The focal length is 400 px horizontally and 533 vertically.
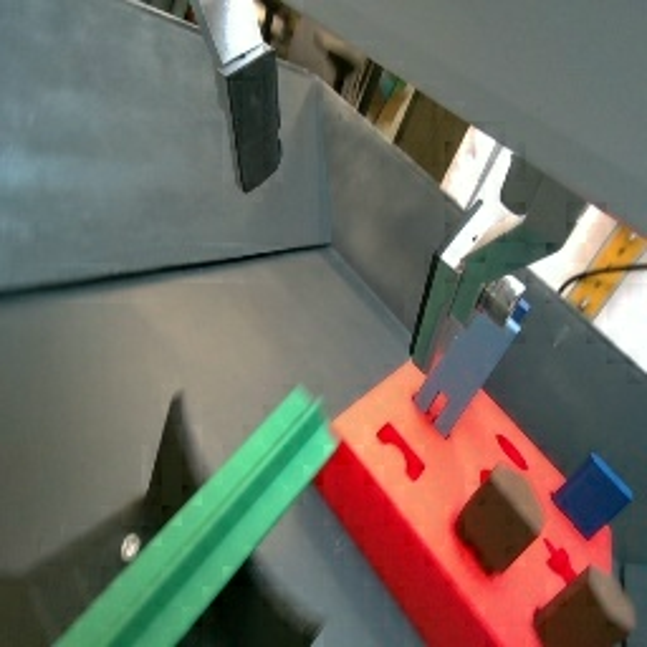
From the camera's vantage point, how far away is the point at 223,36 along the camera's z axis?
13.5 cm

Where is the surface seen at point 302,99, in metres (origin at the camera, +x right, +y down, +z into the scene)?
(-0.022, -0.260, 0.609)

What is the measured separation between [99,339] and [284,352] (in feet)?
0.574

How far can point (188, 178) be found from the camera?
1.423 feet

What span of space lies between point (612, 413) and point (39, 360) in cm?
58.7

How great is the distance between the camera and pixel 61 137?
0.337 m

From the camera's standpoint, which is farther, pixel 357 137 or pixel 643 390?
pixel 357 137

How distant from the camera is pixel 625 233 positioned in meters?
0.495

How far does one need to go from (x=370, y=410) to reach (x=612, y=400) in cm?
33.3

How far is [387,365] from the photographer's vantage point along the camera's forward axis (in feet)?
1.644

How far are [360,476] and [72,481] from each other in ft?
0.641

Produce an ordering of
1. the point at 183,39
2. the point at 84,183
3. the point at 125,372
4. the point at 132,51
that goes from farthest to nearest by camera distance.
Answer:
1. the point at 183,39
2. the point at 132,51
3. the point at 84,183
4. the point at 125,372

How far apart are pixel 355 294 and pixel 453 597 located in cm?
35.8

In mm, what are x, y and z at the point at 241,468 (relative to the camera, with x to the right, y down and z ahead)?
(-38, 56, 200)

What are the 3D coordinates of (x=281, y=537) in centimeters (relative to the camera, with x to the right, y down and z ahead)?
(-2.5, 11.7, 28.7)

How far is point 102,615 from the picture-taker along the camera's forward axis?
0.560 feet

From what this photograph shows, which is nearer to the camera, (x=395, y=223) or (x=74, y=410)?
(x=74, y=410)

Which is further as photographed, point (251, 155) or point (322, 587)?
point (322, 587)

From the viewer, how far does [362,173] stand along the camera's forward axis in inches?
24.22

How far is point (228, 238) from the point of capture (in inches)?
18.62

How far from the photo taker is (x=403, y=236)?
58.5 cm

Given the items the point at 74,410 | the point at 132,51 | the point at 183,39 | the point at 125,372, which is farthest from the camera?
the point at 183,39

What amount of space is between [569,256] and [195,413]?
0.526 meters
